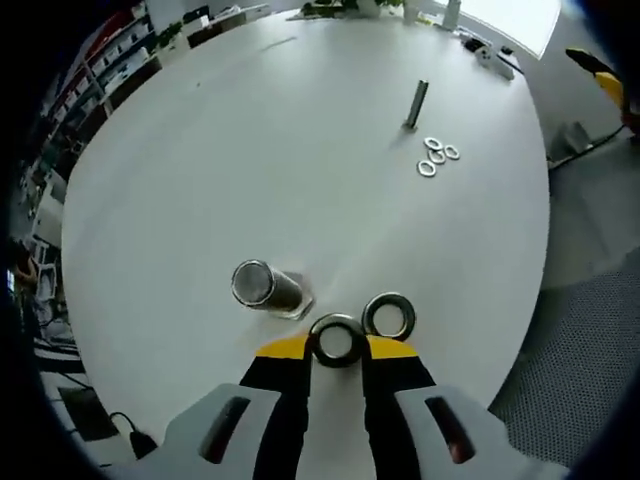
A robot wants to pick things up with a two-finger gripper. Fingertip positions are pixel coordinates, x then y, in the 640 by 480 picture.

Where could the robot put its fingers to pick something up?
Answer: [[270, 331], [291, 256]]

